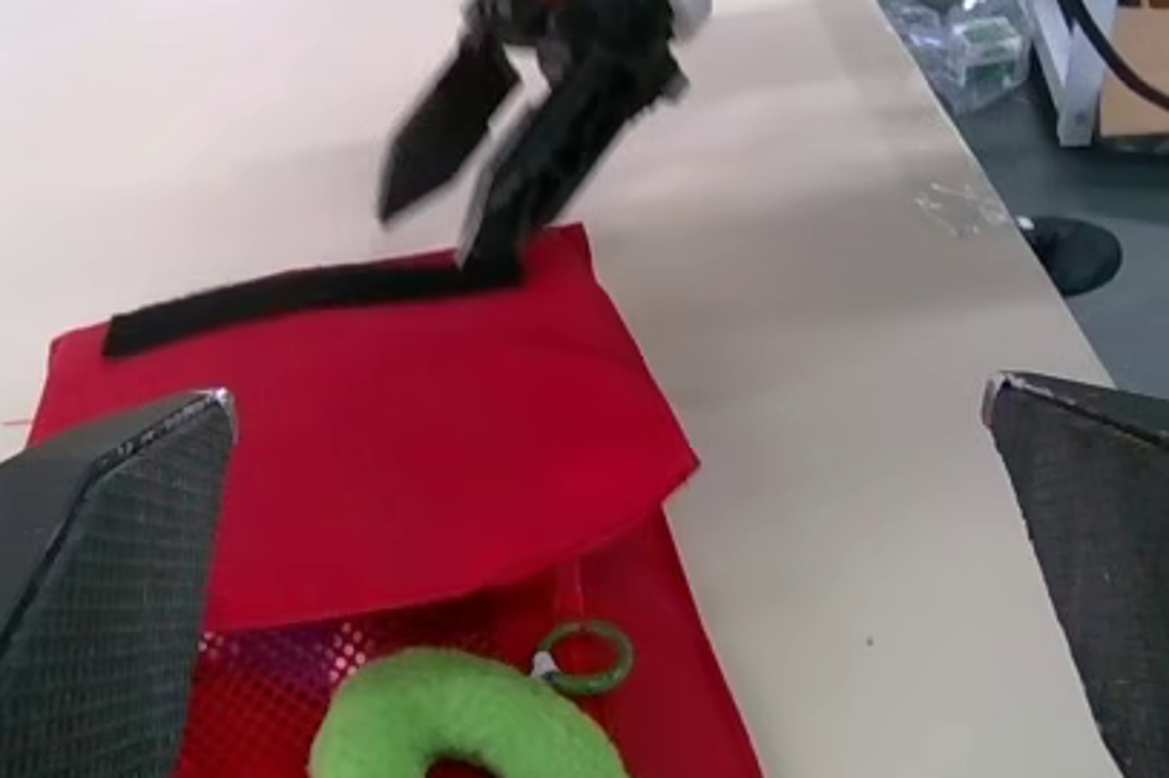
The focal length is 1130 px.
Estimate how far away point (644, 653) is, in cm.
27.2
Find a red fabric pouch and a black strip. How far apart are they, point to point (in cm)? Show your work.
Red fabric pouch: pixel (394, 532), depth: about 25.0 cm
Black strip: pixel (438, 282), depth: about 32.0 cm
Offset in the image plane: about 5.7 cm
Depth offset = 32.0 - 25.0 = 7.0 cm
Total distance = sqrt(offset in the image plane^2 + depth offset^2) = sqrt(5.7^2 + 7.0^2) = 9.0 cm
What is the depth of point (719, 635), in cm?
28.5
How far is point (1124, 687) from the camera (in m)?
0.082
